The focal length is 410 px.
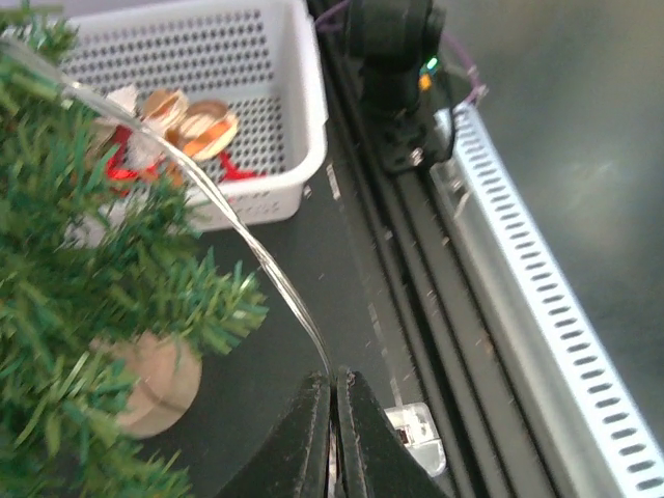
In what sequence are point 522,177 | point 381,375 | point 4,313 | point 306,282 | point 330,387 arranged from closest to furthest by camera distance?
point 330,387 < point 4,313 < point 381,375 < point 306,282 < point 522,177

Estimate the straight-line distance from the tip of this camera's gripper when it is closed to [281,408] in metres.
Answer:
0.256

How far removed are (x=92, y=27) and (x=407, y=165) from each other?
369 millimetres

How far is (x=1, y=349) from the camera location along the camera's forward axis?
123mm

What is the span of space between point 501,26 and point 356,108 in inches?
9.50

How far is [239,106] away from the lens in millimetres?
499

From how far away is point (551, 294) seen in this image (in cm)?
35.4

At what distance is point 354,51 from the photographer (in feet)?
1.204

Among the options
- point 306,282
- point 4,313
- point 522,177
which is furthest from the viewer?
point 522,177

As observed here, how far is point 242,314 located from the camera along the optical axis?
0.181 metres

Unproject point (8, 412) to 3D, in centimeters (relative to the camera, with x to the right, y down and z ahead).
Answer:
(-10.8, 5.4, 13.5)

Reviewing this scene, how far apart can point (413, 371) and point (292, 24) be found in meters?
0.360

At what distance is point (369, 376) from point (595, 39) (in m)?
0.505

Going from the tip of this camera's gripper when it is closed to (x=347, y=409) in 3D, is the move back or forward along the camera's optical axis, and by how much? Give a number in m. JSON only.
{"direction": "back", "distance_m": 0.024}

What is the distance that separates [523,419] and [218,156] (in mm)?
388

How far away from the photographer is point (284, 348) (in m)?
0.353

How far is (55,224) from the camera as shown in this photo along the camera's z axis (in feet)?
0.421

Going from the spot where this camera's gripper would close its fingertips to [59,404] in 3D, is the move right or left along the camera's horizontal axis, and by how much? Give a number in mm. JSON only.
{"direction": "left", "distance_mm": 90}

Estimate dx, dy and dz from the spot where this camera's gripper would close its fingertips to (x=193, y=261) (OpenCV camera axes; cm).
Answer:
(-6.1, -2.9, 7.9)

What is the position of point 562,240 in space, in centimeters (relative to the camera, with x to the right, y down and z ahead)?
(21.5, -1.1, 38.0)

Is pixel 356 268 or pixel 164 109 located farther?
pixel 164 109

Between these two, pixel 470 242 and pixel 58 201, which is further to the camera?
pixel 470 242

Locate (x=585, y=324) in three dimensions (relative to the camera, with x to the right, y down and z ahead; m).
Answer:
(0.212, 0.061, 0.339)

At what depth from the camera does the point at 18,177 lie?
0.124m

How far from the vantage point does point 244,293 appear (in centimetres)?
18.0

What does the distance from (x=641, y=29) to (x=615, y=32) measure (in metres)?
0.031

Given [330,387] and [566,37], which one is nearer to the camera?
[330,387]
